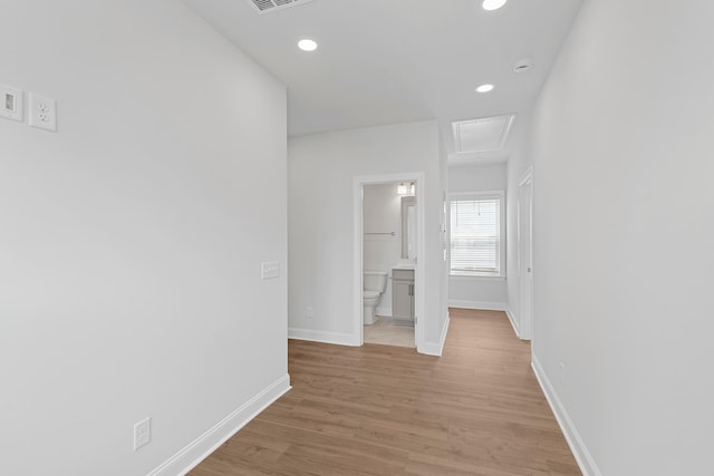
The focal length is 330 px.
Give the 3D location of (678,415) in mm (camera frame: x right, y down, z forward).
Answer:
(1081, 596, 1125)

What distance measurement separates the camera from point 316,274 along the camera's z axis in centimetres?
430

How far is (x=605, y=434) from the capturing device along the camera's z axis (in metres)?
1.68

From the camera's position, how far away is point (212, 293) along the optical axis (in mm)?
2150

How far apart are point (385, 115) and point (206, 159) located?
220 centimetres

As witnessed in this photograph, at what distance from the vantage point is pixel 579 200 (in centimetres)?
207

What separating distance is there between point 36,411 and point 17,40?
1404 millimetres

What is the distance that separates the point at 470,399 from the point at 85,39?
3352 mm

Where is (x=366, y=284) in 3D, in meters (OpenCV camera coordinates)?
(0.16, 0.79, 5.66)

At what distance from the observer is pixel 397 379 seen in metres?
3.18

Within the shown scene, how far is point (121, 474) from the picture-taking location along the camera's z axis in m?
1.58

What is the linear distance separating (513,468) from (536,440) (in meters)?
0.38

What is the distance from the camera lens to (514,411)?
8.55 feet

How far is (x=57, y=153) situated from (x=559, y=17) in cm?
281

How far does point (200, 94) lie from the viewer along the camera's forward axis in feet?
6.76

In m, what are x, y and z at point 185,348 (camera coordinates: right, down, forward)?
(-1.00, 0.65, 1.96)

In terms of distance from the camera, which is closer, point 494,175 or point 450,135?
point 450,135

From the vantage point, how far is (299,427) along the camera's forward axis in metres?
2.37

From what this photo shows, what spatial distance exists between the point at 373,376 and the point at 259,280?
4.96 ft

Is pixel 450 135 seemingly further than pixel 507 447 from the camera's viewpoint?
Yes

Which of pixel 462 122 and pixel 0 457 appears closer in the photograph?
pixel 0 457

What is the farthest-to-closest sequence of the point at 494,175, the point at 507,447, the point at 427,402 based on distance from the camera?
the point at 494,175 → the point at 427,402 → the point at 507,447

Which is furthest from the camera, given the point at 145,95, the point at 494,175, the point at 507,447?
the point at 494,175
